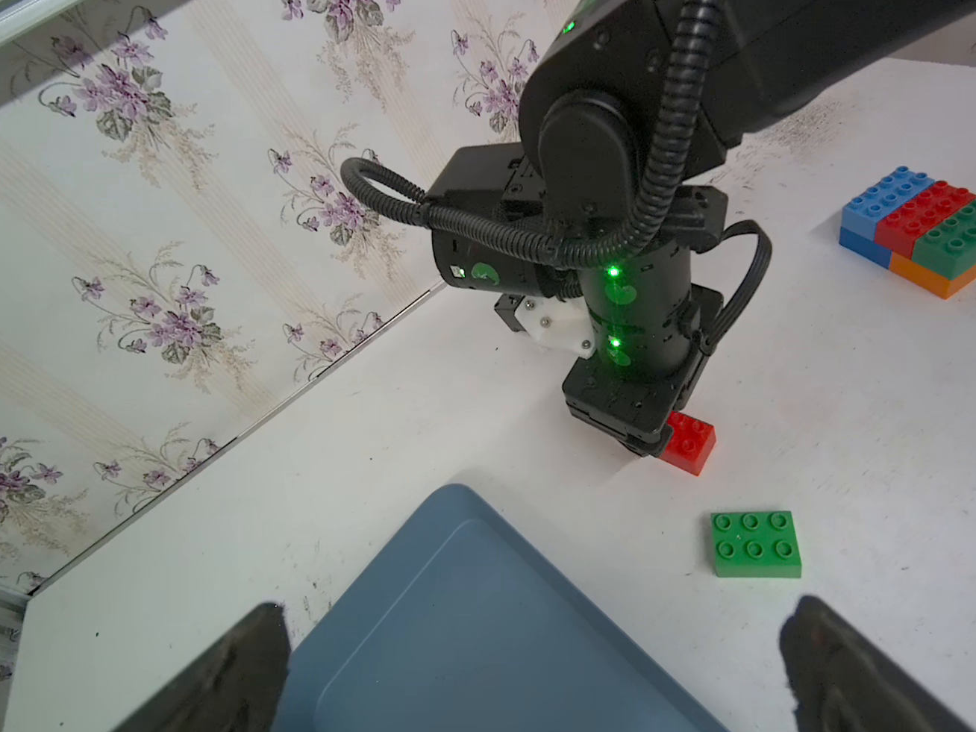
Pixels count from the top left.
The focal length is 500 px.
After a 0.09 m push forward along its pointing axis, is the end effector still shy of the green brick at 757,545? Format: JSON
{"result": true}

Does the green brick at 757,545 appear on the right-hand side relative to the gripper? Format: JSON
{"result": true}

